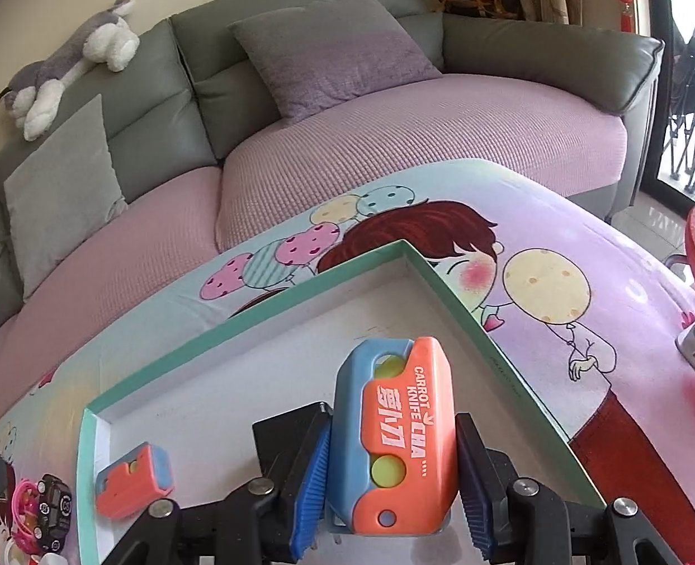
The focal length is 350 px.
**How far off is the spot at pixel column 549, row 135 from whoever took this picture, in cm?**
46.1

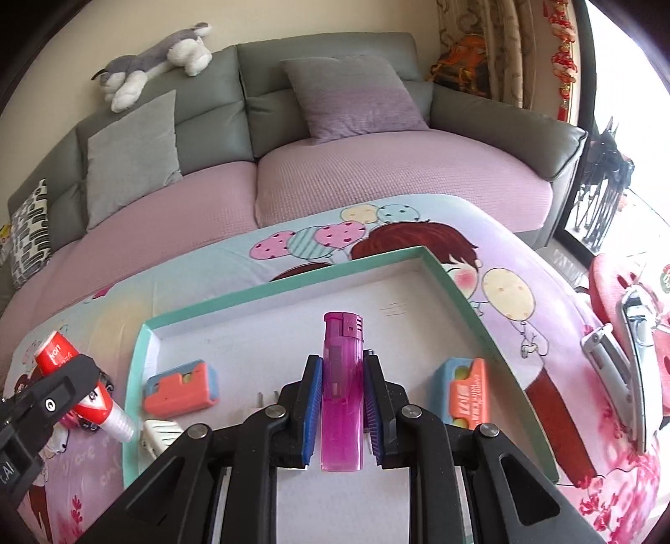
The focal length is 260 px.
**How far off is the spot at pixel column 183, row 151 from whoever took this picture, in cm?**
64.8

